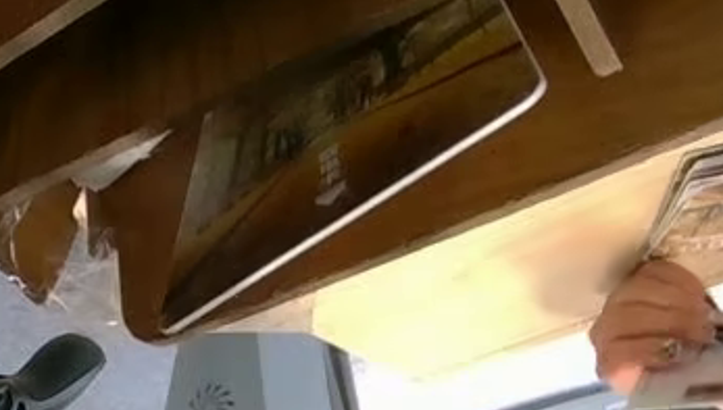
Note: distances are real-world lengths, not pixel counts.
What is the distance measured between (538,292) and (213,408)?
2.954ft

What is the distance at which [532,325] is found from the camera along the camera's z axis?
23.28 inches

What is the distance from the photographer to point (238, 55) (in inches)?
5.59

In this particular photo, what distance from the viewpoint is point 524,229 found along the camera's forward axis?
475 mm

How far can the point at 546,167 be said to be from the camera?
14.2 centimetres

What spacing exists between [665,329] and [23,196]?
0.458m

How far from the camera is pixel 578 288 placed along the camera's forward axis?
552 mm

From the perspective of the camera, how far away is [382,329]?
550 mm

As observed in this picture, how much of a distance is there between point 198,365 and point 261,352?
0.381ft

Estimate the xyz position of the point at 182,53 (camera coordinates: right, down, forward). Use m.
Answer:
(-0.030, -0.025, 0.147)

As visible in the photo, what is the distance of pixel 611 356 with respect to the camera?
1.819 ft

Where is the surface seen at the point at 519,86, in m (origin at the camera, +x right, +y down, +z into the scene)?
(0.016, -0.013, 0.103)

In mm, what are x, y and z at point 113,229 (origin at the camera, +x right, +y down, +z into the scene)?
(-50, 5, 176)

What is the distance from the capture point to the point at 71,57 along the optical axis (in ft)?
0.520

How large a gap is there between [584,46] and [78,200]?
10.0 cm

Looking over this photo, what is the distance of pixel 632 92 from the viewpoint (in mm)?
141

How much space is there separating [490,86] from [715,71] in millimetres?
45

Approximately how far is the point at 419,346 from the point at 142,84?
456 mm
